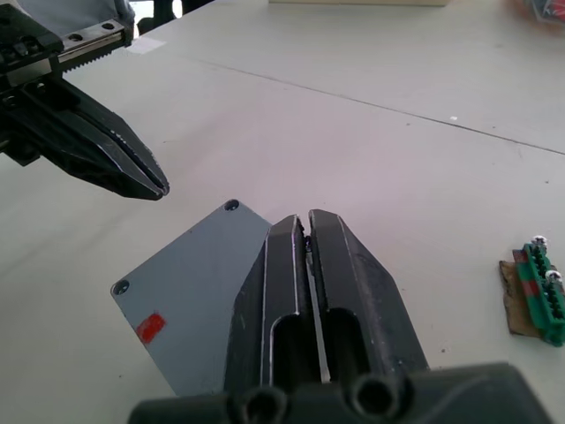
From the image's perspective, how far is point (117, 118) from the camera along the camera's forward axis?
0.507ft

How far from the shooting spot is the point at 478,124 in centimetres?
28.4

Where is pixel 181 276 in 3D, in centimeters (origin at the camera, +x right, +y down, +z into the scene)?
(-4.0, 2.6, 14.0)

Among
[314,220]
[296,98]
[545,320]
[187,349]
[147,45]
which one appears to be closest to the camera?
[314,220]

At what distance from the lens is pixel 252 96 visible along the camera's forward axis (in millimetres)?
356

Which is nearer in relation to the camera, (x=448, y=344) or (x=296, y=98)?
(x=448, y=344)

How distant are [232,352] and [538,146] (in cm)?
29.2

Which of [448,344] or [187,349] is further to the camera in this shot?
[448,344]

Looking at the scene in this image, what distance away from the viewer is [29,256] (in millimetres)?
227

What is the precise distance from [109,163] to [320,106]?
9.23 inches

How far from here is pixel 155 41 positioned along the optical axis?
50.9 cm

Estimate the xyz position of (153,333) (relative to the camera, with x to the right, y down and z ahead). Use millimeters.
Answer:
(-46, 44, 124)

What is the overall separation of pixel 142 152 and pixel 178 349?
8.2cm

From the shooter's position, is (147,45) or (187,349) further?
(147,45)

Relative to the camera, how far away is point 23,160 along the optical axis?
0.167 meters

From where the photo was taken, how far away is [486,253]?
0.195 metres

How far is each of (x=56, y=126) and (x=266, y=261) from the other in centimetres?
11.6

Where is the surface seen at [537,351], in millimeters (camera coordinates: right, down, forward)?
(117, 63, 155)

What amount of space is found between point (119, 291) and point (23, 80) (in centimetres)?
9.4

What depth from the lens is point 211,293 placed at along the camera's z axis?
13.2 cm

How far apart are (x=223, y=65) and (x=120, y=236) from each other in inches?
10.86

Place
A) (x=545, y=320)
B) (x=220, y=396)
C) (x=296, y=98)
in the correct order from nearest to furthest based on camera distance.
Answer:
(x=220, y=396), (x=545, y=320), (x=296, y=98)

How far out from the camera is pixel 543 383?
14.5 centimetres
